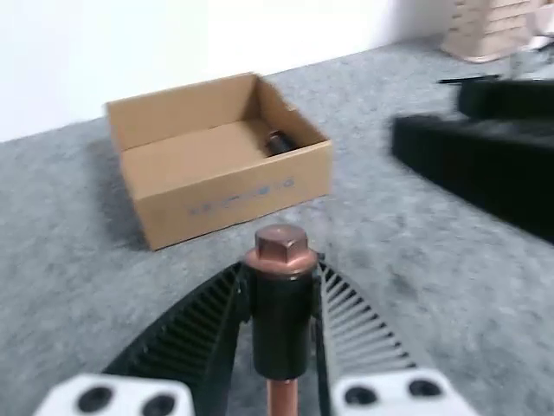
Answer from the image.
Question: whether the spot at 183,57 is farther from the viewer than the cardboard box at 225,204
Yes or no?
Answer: Yes

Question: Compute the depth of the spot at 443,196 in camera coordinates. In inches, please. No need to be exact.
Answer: ~13 inches

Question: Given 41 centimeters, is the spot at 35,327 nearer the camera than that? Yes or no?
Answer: Yes

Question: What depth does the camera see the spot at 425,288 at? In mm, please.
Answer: ~263 millimeters

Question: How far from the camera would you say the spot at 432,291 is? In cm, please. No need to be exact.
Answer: ~26 centimeters

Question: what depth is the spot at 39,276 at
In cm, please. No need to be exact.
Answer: ~28 centimeters

